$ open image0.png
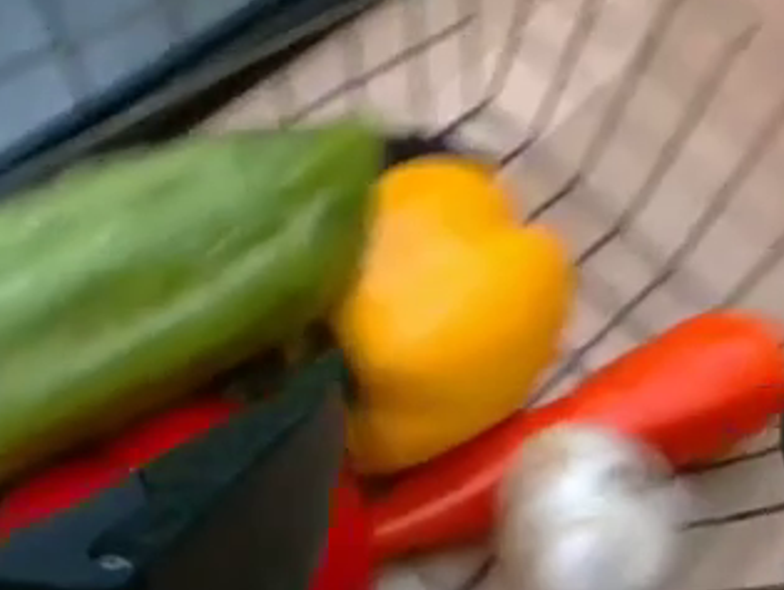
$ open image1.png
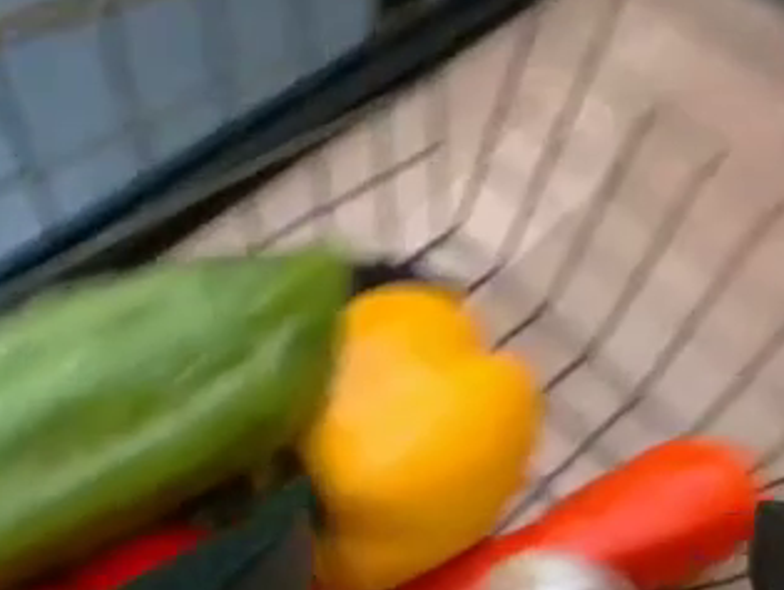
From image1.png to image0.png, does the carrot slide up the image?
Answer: yes
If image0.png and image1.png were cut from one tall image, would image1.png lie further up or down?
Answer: up
